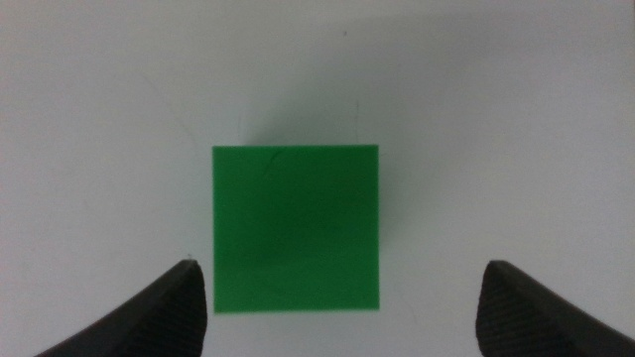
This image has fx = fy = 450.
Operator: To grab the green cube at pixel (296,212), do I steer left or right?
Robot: left
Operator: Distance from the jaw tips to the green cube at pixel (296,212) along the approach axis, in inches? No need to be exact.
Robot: 1 in
